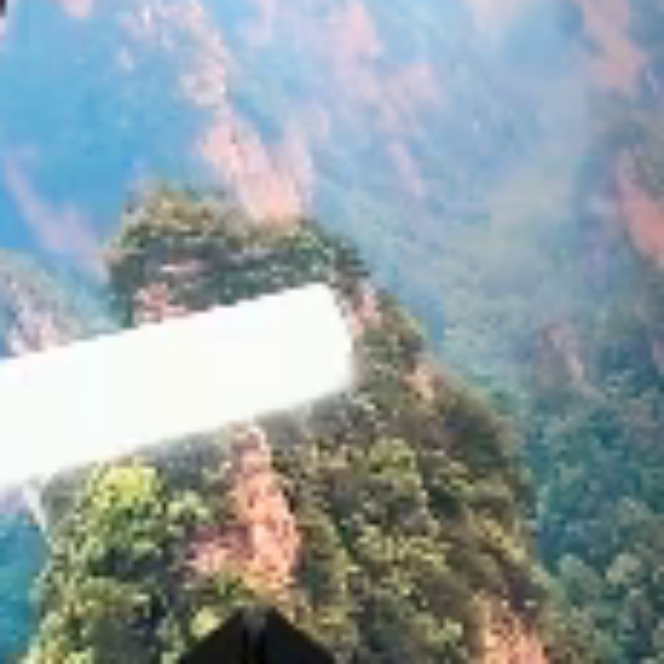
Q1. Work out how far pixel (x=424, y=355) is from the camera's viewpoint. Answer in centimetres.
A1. ~63.9 cm.

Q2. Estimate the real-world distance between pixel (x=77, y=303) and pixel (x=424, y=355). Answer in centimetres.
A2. ~15.9 cm.

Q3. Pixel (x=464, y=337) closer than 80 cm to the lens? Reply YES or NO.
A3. YES.

